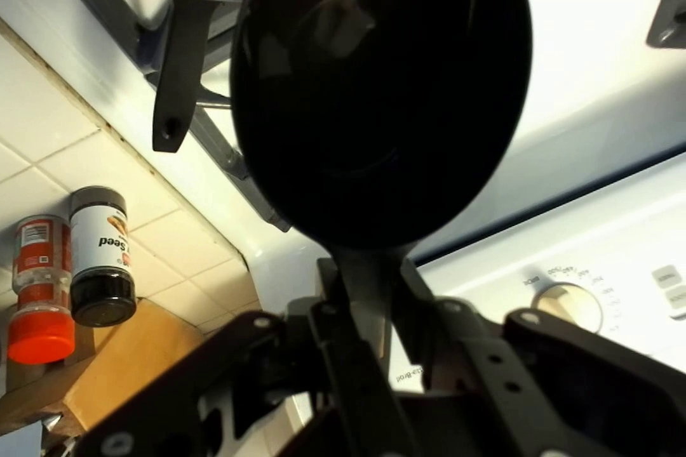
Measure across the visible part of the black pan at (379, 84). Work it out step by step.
Real span ≈ 8.3 cm
Edges: (235, 124), (516, 124)
Apparent span = 516 - 235 = 281 px
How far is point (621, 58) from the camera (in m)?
0.44
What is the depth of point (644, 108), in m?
0.46
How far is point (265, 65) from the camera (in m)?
0.15
